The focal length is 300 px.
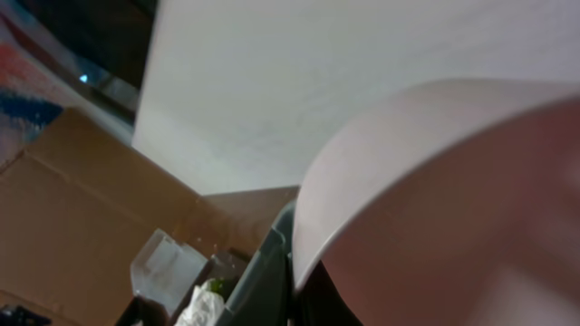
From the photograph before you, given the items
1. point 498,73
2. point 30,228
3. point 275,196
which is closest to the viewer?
point 498,73

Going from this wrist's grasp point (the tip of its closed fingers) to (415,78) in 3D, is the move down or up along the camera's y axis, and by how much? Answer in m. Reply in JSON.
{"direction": "up", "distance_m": 0.109}

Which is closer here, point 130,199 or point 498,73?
point 498,73

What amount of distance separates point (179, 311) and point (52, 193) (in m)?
0.772

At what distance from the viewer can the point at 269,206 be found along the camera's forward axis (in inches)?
25.64

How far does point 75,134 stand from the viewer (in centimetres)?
111.0

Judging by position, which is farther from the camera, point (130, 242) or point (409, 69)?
point (130, 242)

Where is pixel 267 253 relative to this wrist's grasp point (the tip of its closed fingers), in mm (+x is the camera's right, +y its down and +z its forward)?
(-21, 67, 231)

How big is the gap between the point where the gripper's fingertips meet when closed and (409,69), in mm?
225

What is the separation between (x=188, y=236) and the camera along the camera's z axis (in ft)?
3.333

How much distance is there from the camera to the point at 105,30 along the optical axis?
1171 millimetres

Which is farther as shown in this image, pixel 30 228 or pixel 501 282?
pixel 30 228

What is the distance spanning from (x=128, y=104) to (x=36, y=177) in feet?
1.497

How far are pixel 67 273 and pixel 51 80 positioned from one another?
71.4cm

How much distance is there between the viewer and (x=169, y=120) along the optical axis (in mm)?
703

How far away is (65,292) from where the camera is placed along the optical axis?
1.033m

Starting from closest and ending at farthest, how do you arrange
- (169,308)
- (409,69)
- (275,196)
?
(409,69) → (275,196) → (169,308)

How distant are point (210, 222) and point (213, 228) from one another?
0.063 meters

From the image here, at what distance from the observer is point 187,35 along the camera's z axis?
383 millimetres

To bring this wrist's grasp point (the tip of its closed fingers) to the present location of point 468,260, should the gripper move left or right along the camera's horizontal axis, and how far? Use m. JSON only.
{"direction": "right", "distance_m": 0.087}

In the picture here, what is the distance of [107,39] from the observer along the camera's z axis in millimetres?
1181

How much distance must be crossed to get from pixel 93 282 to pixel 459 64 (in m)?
1.309

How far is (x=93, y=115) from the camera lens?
1148mm

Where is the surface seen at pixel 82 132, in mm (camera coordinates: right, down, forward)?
(-787, -112, 1123)

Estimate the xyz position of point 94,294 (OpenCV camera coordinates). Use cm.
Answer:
(-70.9, 49.1, 107.3)

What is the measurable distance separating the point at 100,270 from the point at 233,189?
2.109 feet

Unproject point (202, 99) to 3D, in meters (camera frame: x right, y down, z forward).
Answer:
(-0.147, -0.109, 0.511)
